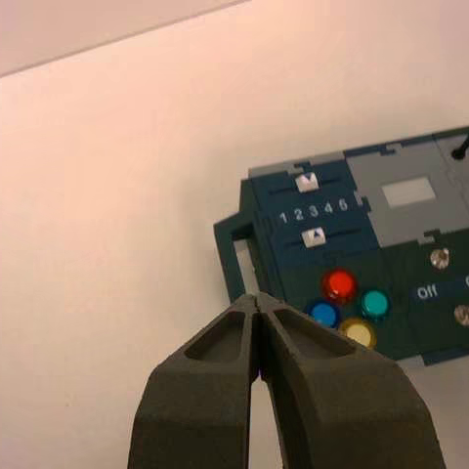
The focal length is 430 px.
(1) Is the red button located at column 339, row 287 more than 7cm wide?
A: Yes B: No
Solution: B
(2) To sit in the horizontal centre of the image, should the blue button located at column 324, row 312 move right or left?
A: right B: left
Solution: B
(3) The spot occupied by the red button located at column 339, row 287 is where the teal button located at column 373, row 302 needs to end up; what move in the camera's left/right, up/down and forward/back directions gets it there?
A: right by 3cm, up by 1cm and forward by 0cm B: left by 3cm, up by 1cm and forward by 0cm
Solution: B
